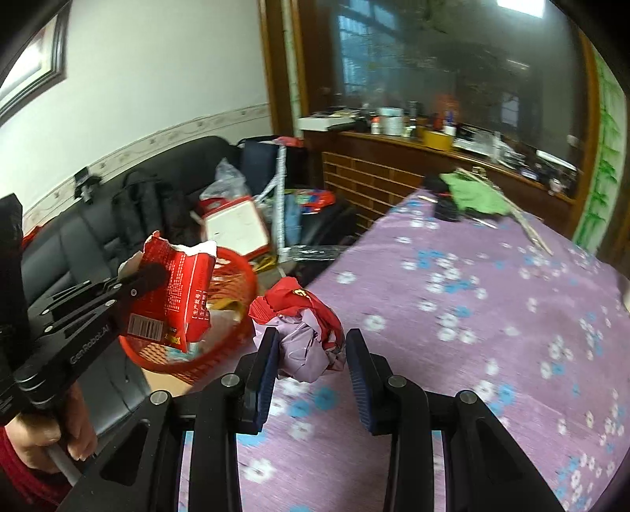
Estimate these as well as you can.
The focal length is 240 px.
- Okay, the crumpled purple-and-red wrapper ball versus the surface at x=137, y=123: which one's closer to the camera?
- The crumpled purple-and-red wrapper ball
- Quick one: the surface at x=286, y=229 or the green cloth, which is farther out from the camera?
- The surface at x=286, y=229
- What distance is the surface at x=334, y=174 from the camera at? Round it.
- About 107 cm
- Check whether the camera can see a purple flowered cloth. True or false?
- True
